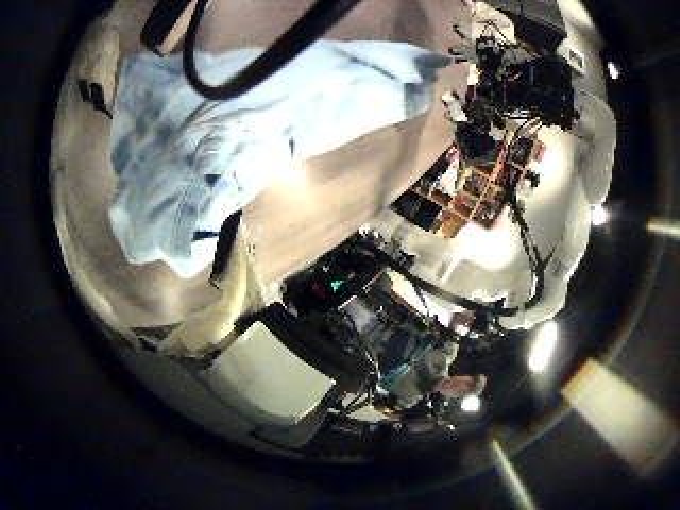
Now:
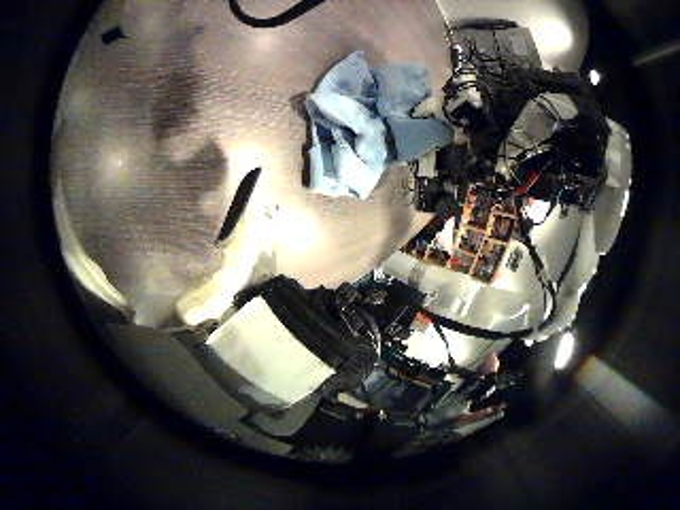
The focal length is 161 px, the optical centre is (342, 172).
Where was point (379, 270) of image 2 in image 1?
[365, 225]
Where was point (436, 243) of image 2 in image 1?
[438, 185]
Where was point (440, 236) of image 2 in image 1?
[443, 178]
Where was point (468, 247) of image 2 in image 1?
[472, 189]
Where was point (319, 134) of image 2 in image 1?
moved
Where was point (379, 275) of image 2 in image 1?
[365, 227]
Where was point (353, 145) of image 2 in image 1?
moved
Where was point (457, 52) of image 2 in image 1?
out of view
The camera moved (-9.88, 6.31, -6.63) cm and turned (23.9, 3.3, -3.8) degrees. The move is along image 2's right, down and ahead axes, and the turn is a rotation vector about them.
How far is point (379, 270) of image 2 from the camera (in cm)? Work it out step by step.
Match in image 1: (365, 225)
Lens distortion: too large to triangulate
Depth ≈ 52.4 cm
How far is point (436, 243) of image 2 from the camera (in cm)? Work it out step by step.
Match in image 1: (438, 185)
Lens distortion: too large to triangulate
Depth ≈ 146.5 cm
